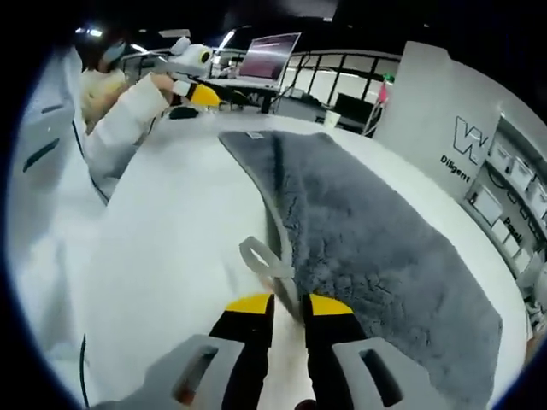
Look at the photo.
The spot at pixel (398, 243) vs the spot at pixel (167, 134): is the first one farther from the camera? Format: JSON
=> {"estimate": false}
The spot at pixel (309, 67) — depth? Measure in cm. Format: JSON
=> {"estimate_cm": 424.8}
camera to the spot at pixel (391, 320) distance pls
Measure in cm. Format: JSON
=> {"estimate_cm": 11.5}
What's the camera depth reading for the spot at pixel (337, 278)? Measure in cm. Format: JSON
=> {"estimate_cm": 14.5}
